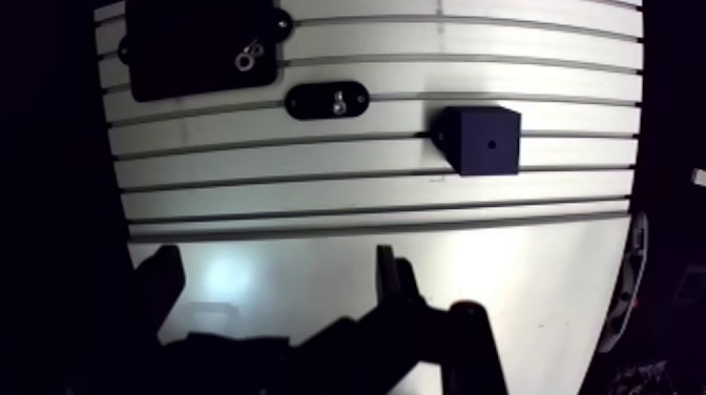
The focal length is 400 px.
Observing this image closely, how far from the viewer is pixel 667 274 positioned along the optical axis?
1.689 metres

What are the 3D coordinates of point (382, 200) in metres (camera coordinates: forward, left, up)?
(0.540, -0.046, 0.011)

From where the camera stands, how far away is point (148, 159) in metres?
0.516

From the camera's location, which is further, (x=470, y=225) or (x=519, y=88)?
(x=470, y=225)

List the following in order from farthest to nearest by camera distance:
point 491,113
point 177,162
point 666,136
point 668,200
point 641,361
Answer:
point 641,361, point 668,200, point 666,136, point 177,162, point 491,113

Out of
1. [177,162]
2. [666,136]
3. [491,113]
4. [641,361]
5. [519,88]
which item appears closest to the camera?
[491,113]

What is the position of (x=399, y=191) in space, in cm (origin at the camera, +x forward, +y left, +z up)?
(53.6, -6.8, 2.2)

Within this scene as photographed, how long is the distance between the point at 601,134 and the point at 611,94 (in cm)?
6.5

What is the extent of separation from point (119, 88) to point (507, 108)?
519 mm

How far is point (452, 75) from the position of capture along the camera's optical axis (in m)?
0.481

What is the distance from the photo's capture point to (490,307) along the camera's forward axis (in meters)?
0.591

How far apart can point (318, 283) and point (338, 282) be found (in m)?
0.029

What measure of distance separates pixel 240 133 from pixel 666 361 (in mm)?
2785

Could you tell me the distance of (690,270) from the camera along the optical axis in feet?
5.554

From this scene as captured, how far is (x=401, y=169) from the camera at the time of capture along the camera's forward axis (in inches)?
20.90

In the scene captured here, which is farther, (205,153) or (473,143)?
(205,153)

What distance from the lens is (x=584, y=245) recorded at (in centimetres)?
55.5

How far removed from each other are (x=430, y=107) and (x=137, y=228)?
45.9 cm

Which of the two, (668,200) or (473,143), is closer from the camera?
(473,143)

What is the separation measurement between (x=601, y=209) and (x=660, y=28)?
1.424 metres

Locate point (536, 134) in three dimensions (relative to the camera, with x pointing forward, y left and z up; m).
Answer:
(0.512, -0.261, 0.103)

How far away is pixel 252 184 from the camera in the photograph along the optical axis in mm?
533

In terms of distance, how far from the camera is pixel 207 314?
0.591m
